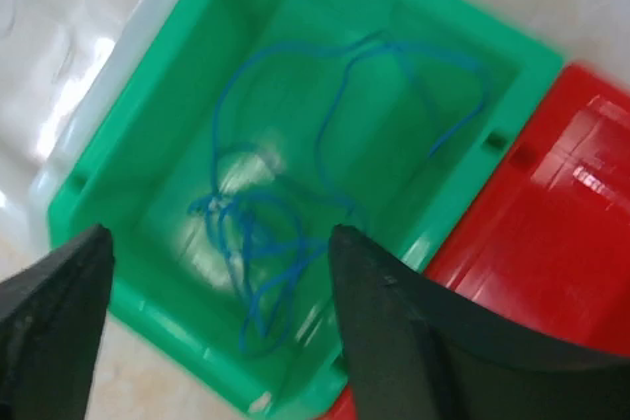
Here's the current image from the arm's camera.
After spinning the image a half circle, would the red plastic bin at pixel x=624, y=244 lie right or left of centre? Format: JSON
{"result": "left"}
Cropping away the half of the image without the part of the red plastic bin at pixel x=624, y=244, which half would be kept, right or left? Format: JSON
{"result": "right"}
